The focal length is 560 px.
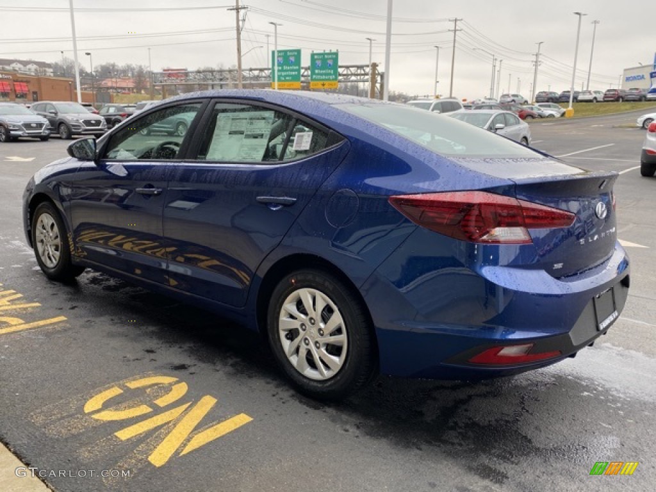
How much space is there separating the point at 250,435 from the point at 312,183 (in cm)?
130

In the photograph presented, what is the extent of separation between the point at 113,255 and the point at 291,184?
1926 millimetres

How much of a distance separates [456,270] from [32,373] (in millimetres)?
2576

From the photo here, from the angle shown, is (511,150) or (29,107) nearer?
(511,150)

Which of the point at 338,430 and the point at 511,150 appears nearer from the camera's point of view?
the point at 338,430

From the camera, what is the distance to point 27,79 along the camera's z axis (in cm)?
6656

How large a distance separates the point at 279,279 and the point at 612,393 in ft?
6.68

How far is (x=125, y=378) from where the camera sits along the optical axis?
332cm

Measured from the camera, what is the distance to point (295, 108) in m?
3.25

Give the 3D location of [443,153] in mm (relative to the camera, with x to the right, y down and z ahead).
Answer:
(585, -468, 2836)

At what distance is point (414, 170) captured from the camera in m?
2.67

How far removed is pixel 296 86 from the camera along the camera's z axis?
5069cm

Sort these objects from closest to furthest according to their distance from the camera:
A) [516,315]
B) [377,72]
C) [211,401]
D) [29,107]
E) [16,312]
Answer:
1. [516,315]
2. [211,401]
3. [16,312]
4. [29,107]
5. [377,72]

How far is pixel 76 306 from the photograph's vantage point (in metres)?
4.51

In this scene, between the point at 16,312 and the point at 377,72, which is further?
the point at 377,72

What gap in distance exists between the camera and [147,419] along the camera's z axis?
9.43 ft

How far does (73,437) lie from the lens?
2.70 m

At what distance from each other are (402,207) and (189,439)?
1509mm

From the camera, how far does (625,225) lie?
26.5 ft

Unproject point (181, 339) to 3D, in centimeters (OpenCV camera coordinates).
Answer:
(-103, 66, 396)

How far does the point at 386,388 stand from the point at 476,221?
132cm

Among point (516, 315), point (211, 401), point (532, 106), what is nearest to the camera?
point (516, 315)

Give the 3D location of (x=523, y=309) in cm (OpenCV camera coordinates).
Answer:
(85, 27, 243)
